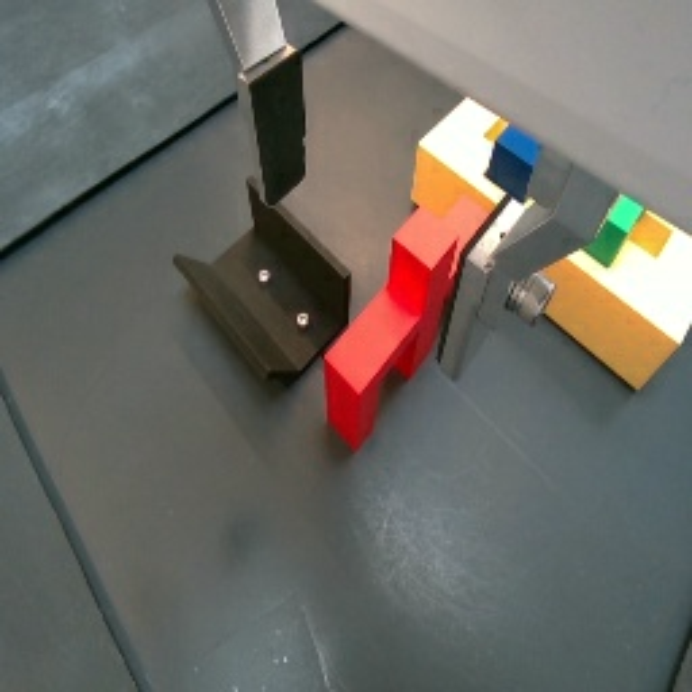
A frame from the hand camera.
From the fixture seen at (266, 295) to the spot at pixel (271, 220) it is five centimetres.
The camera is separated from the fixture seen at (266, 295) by thirty-six centimetres.
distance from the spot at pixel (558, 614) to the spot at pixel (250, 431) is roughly twenty-three centimetres
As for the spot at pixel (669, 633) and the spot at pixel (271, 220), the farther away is the spot at pixel (271, 220).
